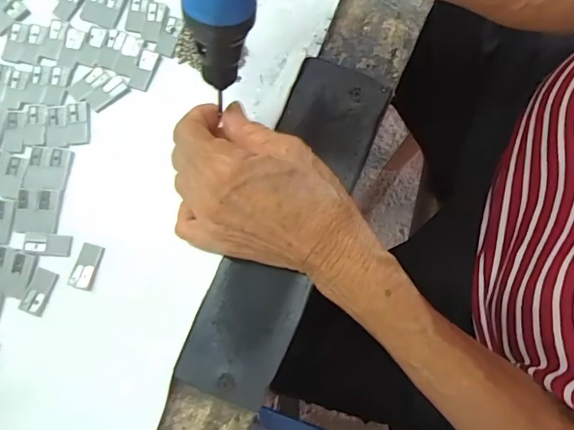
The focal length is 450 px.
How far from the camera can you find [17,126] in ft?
0.977

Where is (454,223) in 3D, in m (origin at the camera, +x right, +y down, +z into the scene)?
(0.163, 0.009, 0.437)

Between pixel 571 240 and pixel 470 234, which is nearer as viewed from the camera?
pixel 571 240

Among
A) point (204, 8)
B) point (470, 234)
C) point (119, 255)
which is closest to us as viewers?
point (204, 8)

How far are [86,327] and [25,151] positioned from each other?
12.2cm

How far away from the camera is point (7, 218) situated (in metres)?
0.285

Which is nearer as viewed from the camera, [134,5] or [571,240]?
[571,240]

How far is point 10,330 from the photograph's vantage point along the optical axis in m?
0.272

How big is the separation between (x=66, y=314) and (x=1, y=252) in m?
0.058

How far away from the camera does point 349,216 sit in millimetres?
226

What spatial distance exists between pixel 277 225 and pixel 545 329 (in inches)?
6.41

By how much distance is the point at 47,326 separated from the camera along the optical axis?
0.273m

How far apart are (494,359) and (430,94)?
0.956 feet

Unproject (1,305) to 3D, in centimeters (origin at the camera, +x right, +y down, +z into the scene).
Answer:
(-17.5, 5.6, 27.5)

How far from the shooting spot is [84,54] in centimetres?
30.6

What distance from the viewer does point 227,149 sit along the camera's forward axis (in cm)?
21.9

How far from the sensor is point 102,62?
0.305 meters

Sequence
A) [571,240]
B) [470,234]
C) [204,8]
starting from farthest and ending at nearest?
[470,234] > [571,240] > [204,8]

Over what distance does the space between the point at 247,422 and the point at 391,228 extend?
740 mm

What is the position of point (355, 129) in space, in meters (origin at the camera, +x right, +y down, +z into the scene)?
(0.043, -0.054, 0.282)

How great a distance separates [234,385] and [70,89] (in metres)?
0.220

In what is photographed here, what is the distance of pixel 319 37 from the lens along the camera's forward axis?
11.86 inches
